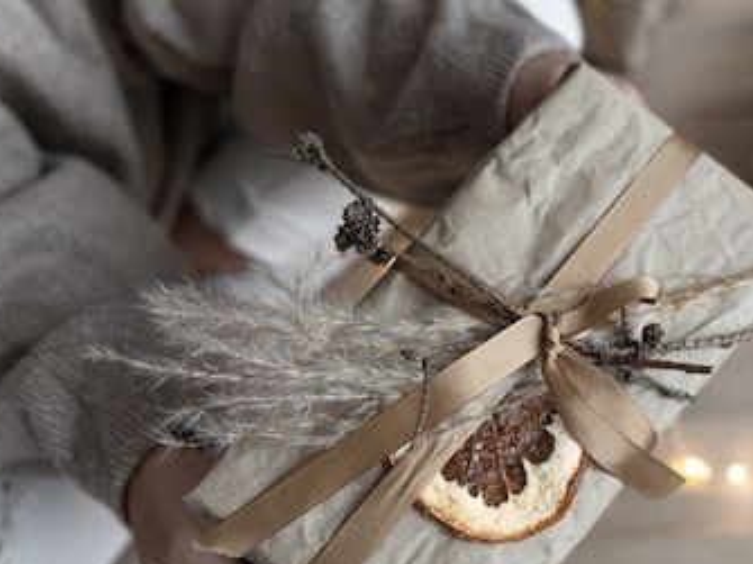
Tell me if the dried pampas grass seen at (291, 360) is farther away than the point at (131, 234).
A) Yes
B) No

B) No

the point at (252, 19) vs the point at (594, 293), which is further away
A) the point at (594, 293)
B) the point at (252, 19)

B) the point at (252, 19)

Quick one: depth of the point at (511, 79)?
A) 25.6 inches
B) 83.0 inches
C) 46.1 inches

A) 25.6 inches

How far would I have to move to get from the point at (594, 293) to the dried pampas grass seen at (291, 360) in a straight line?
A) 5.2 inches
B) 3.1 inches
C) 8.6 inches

A) 5.2 inches

